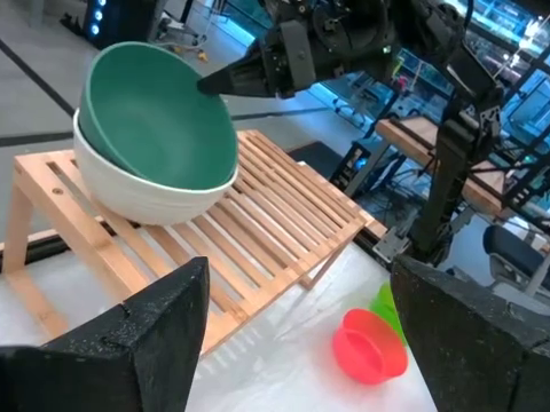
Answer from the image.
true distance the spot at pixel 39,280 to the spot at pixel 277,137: 315 centimeters
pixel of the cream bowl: 146,188
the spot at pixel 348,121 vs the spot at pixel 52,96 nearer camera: the spot at pixel 52,96
